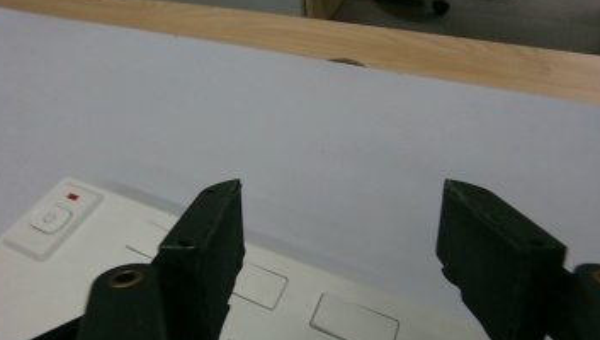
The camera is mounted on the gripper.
How far does the camera sit from the surface at <396, 238>? Roughly is fine. Reply in plain English. -> The distance from the camera to the surface at <396, 238> is 7 in.
please estimate depth for the surface at <123, 225>
Roughly is fine. Reply in plain English. -> The camera is separated from the surface at <123, 225> by 7 in.
Estimate the camera's range to the surface at <333, 99>. Roughly is fine. Reply in plain English. -> From where the picture was taken, the surface at <333, 99> is about 10 in away.
The surface at <446, 116> or the surface at <206, 255>, farther from camera? Reply in plain English. -> Between the surface at <446, 116> and the surface at <206, 255>, the object deeper in the scene is the surface at <446, 116>.
Is the surface at <386, 29> farther from the camera than the surface at <87, 283>, or is it the other way around? Reply in plain English. -> Of the two, the surface at <386, 29> and the surface at <87, 283>, the farther is the surface at <386, 29>.
In three-dimensional space, how far apart are the surface at <446, 116> and the surface at <333, 99>? Roughly is fine. Reply in plain English. -> The surface at <333, 99> lies at a distance from the surface at <446, 116> of about 3 in.
